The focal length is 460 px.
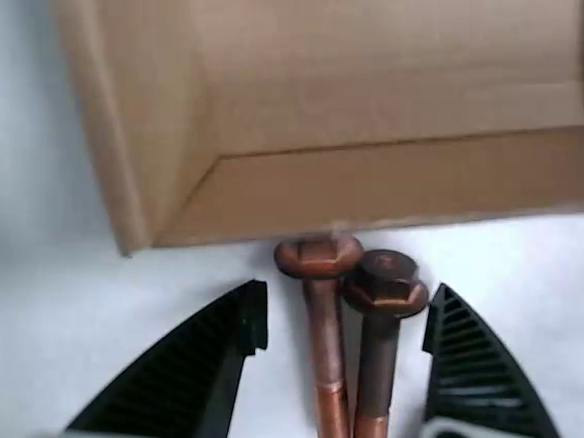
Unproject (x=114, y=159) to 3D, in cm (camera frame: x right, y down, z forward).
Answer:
(-2.4, -0.8, 6.2)

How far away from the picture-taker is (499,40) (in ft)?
0.355

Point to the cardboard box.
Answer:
[392,180]

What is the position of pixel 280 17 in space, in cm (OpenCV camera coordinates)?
(-0.3, -4.5, 10.6)

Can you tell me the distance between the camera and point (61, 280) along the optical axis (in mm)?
132

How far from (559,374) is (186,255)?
0.120m

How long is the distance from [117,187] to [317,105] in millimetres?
61

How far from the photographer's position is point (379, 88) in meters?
0.110

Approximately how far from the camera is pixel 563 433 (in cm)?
15.1

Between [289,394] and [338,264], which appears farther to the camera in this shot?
[289,394]

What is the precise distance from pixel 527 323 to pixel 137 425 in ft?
0.369

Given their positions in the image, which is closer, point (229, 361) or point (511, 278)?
point (229, 361)

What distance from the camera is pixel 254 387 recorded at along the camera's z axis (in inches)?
5.67

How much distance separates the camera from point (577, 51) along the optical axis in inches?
4.29

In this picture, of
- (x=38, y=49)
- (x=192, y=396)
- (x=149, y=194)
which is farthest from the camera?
(x=38, y=49)

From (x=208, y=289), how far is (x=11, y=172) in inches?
2.37

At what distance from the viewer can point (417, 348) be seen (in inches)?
5.49

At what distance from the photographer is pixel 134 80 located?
0.069 m
